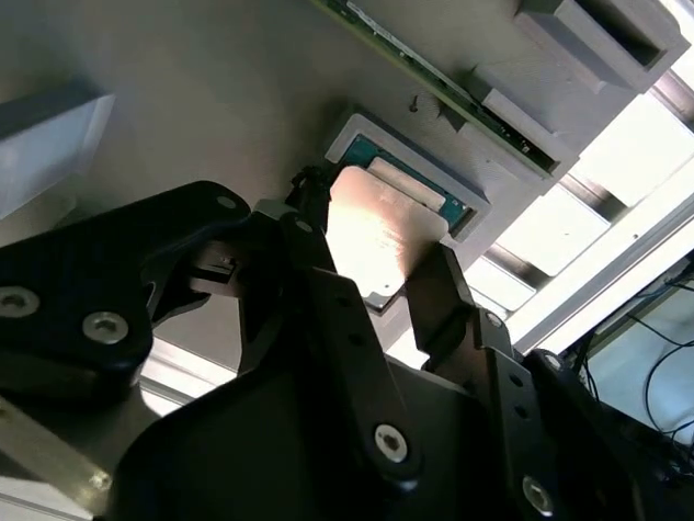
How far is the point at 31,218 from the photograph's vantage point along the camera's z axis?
167 mm

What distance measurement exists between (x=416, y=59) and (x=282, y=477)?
0.118 m

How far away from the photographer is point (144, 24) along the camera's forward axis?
0.425 ft

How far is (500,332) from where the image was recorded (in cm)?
11.7

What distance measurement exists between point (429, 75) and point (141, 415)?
107mm

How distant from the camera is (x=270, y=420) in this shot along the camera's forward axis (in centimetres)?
6.9

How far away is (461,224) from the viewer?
0.152 meters

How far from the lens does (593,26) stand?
4.21 inches

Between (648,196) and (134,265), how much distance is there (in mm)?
178

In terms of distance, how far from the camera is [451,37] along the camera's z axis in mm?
130

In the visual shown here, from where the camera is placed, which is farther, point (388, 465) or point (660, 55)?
point (660, 55)

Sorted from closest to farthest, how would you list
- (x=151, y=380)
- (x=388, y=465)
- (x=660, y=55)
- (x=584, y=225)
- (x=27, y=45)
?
(x=388, y=465) < (x=660, y=55) < (x=27, y=45) < (x=584, y=225) < (x=151, y=380)

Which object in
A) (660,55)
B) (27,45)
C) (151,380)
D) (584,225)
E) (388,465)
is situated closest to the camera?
(388,465)

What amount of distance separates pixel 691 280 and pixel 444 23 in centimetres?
117.5

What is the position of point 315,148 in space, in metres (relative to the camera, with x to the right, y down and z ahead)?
(-0.011, -0.039, 0.150)

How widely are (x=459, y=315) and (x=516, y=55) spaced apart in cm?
8.1

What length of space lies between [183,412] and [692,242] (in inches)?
7.87

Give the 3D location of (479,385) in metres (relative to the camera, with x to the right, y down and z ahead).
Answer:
(0.029, 0.028, 0.096)

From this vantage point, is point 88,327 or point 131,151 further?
point 131,151

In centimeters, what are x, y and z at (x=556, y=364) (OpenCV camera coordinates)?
(5.4, 2.7, 11.1)

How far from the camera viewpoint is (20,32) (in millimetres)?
132

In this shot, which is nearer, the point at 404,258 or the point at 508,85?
the point at 508,85

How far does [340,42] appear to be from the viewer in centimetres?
13.1
